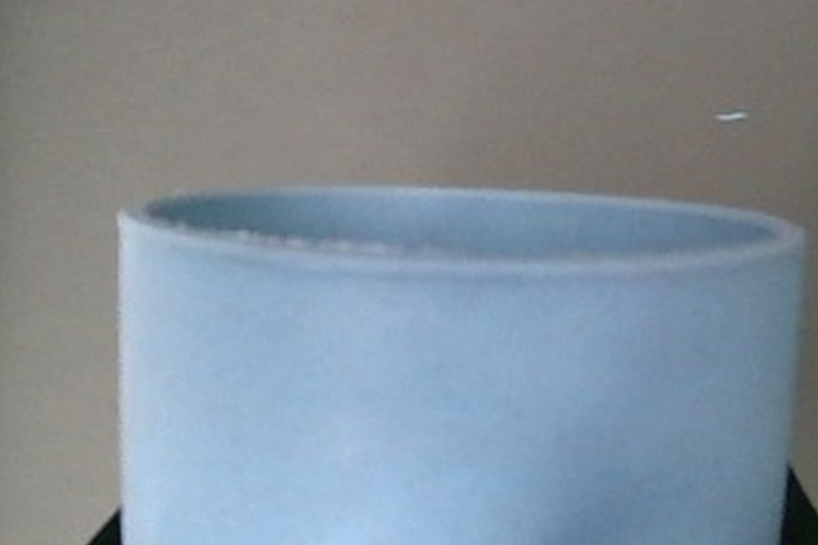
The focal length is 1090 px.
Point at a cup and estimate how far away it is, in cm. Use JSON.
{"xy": [456, 484], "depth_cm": 9.1}
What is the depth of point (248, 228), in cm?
18.3
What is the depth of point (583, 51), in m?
0.609
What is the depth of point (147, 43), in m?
0.678
